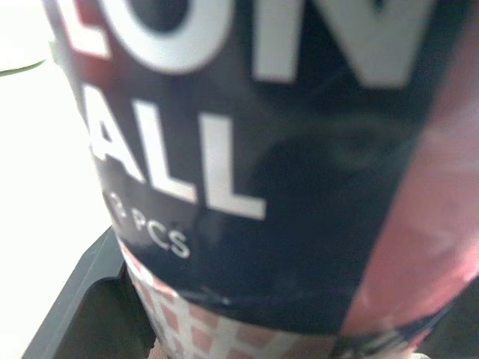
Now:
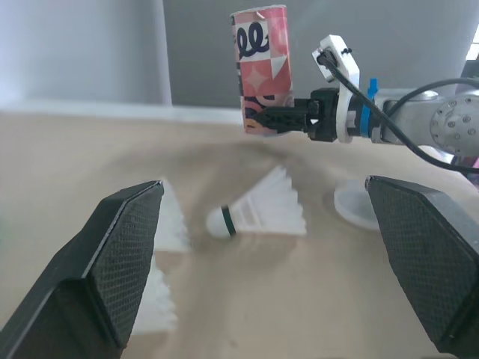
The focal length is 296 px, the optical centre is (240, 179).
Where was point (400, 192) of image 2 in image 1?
on the gripper
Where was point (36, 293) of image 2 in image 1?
on the gripper
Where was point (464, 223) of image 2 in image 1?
on the gripper
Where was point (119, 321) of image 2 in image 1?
on the gripper
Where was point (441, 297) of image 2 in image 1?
on the gripper
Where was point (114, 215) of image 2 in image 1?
on the gripper
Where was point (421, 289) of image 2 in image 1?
on the gripper
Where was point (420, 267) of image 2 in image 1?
on the gripper
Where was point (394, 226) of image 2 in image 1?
on the gripper
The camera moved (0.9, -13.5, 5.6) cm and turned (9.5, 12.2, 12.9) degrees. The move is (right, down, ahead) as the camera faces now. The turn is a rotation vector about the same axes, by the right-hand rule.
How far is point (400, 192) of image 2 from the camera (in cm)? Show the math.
Match in image 1: it moves with the camera, so can't triangulate
Depth ≈ 8.1 cm
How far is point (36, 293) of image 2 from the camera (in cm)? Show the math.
Match in image 1: it moves with the camera, so can't triangulate
Depth ≈ 5.4 cm
